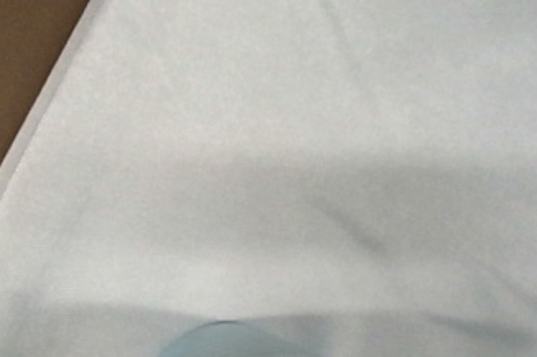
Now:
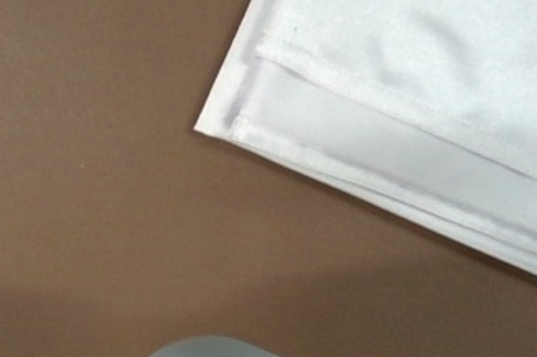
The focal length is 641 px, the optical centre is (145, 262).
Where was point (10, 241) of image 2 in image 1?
out of view
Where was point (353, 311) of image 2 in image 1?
out of view
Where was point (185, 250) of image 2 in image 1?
out of view
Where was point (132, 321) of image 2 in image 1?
out of view
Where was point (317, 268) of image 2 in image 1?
out of view
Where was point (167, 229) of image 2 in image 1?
out of view
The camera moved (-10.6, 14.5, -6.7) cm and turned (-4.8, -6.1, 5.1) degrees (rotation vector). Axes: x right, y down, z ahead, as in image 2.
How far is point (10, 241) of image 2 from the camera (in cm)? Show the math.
In image 1: out of view, so can't triangulate
Depth by eye ≈ 31.4 cm
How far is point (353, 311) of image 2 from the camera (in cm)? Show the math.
In image 1: out of view, so can't triangulate
Depth by eye ≈ 31.9 cm
